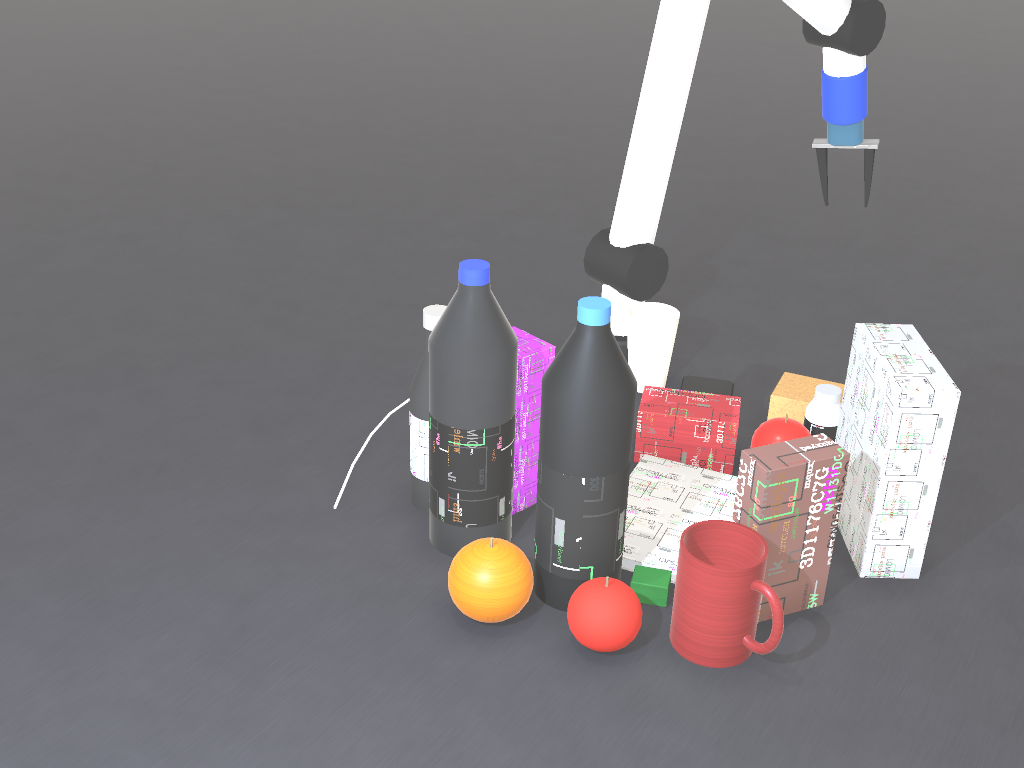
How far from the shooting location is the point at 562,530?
3.690 ft

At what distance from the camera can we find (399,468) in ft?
4.576

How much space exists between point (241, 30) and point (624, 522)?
9.684 feet

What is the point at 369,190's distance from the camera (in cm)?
231.1

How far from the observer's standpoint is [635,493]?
1.333 metres

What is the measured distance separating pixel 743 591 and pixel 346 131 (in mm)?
1879

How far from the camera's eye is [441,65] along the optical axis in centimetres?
330.9

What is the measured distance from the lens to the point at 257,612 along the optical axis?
1150 millimetres

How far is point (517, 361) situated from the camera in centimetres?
122.6

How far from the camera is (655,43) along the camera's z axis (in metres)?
1.529

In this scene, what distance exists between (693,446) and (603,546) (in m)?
0.302

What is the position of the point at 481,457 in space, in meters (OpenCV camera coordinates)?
(-0.030, 0.073, 1.182)

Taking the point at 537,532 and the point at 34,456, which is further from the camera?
the point at 34,456

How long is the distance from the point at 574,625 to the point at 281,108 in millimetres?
2052

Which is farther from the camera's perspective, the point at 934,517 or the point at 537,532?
the point at 934,517

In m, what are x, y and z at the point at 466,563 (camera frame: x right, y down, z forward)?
(-0.043, 0.169, 1.117)
